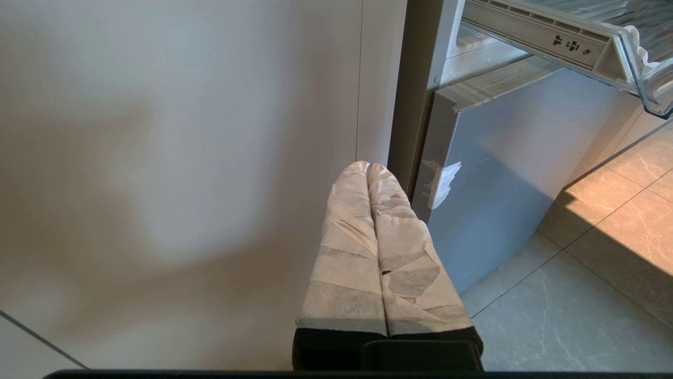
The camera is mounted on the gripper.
The estimated depth of point <589, 64> from the camera is 38.5 cm.
Measured from the camera, point <524, 72> is 53.3 cm away.
Between point <276, 263> and point <410, 48>, the one closer to the camera is point <410, 48>.
The image puts point <201, 231> at a depth of 46.2 cm.
From point <655, 182> to point <337, 89> it is 170.6 cm.
In terms of distance to the camera, between point <655, 182> and point <337, 89> the larger belongs to point <655, 182>.
